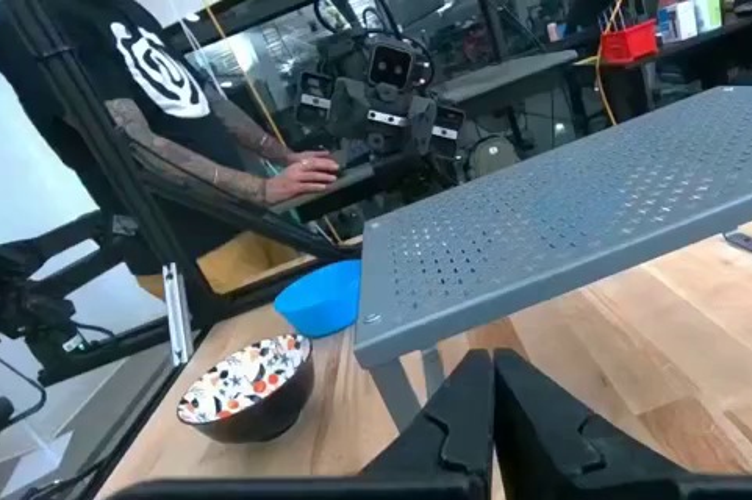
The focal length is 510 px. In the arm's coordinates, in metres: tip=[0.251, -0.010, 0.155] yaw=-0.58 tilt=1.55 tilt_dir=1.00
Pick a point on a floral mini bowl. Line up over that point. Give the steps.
Floral mini bowl: pixel (258, 411)
Where the gripper would land: below the picture
Gap right in the picture ≈ -0.209 m
Gap up in the picture ≈ 0.234 m
Picture right, in the arm's axes = (cos(yaw), sin(yaw)) = (cos(-0.58), sin(-0.58)) = (0.836, -0.548)
Picture up, in the arm's axes = (-sin(yaw), cos(yaw)) = (0.548, 0.836)
Move = gap right × picture right + gap up × picture up = -0.209 × (0.836, -0.548) + 0.234 × (0.548, 0.836) = (-0.046, 0.310) m
Target = tip + move = (0.251, -0.010) + (-0.046, 0.310) = (0.205, 0.300) m
Distance to move = √((-0.046)² + 0.310²) = 0.313 m
Already lined up (within 0.02 m)? 0.313 ≥ 0.02, so no
